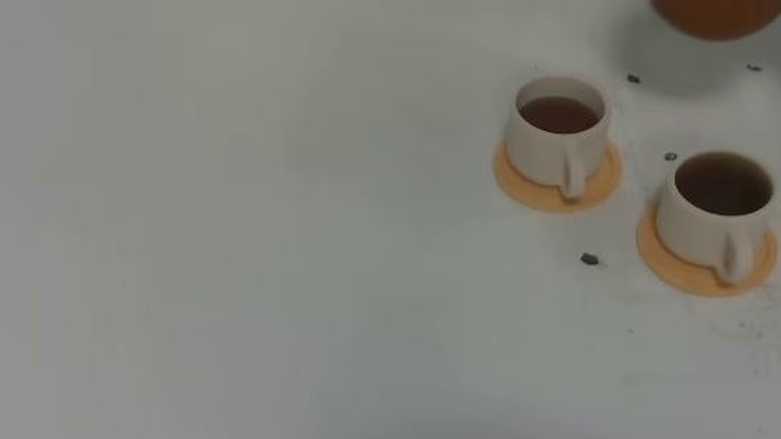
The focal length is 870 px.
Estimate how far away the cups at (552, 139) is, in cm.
50.5
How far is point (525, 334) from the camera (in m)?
0.462
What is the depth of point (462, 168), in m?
0.544
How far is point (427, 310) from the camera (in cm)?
47.3
